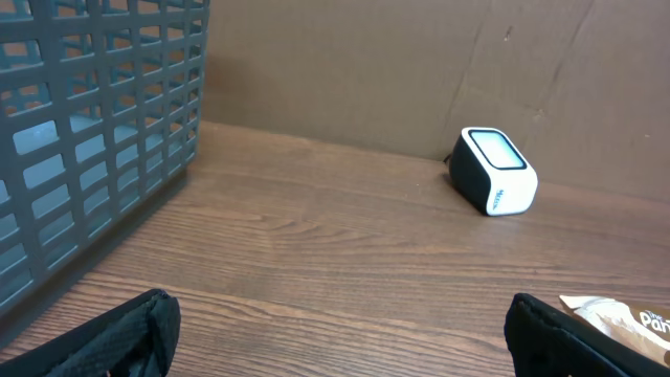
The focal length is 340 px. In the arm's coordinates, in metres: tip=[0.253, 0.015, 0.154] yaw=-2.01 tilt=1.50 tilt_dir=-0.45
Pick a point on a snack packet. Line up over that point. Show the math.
Snack packet: at (631, 323)
Spot straight below the gripper: below the picture
Error right in the picture ≈ 0.293 m
Error up in the picture ≈ 0.136 m
Picture right, in the arm's axes = (cos(yaw), sin(yaw)) = (cos(-2.01), sin(-2.01)) = (-0.425, -0.905)
Picture up, in the arm's axes = (-sin(yaw), cos(yaw)) = (0.905, -0.425)
Move = error right · picture right + error up · picture up = 0.293 · (-0.425, -0.905) + 0.136 · (0.905, -0.425) = (-0.001, -0.323) m
New position = tip + move = (0.253, 0.015) + (-0.001, -0.323) = (0.252, -0.308) m
Distance to move = √((-0.001)² + (-0.323)²) = 0.323 m
Lined up to begin with (within 0.02 m)? 0.323 ≥ 0.02, so no
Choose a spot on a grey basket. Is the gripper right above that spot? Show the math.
Grey basket: at (103, 57)
Spot straight below the gripper: below the picture
Error right in the picture ≈ -0.157 m
Error up in the picture ≈ 0.169 m
Picture right, in the arm's axes = (cos(yaw), sin(yaw)) = (cos(-2.01), sin(-2.01)) = (-0.425, -0.905)
Picture up, in the arm's axes = (-sin(yaw), cos(yaw)) = (0.905, -0.425)
Move = error right · picture right + error up · picture up = -0.157 · (-0.425, -0.905) + 0.169 · (0.905, -0.425) = (0.220, 0.070) m
New position = tip + move = (0.253, 0.015) + (0.220, 0.070) = (0.473, 0.085) m
Distance to move = √(0.220² + 0.070²) = 0.231 m
Lined up (within 0.02 m)? 0.231 ≥ 0.02, so no
